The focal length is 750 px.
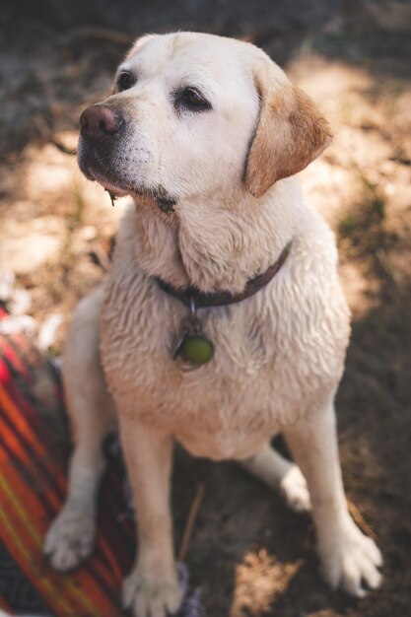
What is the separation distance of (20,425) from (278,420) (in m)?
1.15

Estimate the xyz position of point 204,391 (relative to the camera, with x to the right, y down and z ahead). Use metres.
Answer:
(0.00, 0.23, 2.04)

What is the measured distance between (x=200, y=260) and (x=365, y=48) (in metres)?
2.70

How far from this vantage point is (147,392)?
206 centimetres

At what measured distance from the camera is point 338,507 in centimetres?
241

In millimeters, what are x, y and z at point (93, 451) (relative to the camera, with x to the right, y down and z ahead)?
(-397, 507, 2639)

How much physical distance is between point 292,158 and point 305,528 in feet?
4.59

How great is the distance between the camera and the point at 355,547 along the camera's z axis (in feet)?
8.10

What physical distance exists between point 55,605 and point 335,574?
92cm

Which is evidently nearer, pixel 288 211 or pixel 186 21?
pixel 288 211

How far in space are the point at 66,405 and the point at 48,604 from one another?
0.73 meters

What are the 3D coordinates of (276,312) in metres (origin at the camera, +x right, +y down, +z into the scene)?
(0.19, 0.01, 2.02)

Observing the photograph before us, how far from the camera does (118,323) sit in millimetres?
2080

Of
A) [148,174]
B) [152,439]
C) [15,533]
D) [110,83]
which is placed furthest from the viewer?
[110,83]

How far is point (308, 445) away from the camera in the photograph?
2248mm

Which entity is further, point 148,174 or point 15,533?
point 15,533

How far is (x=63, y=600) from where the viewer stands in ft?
8.05

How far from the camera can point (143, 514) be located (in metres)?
2.37

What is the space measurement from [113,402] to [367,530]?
99cm

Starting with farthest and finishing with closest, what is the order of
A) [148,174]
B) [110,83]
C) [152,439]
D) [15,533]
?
[110,83] → [15,533] → [152,439] → [148,174]

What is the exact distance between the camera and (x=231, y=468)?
2.81m

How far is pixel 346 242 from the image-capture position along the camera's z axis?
328 centimetres

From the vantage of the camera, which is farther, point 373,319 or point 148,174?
point 373,319
